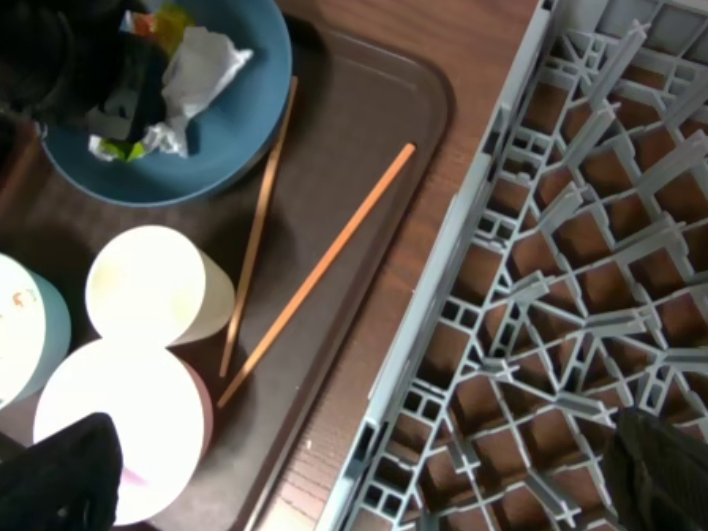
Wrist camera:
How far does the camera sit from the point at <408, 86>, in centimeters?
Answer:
40.4 cm.
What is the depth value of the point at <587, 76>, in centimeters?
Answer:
37.2 cm.
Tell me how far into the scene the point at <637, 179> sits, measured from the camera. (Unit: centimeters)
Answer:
35.9 cm.
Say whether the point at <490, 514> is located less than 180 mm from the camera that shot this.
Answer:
No.
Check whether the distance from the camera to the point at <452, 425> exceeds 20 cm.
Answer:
Yes.
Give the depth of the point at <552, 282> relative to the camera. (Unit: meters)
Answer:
0.348 m.
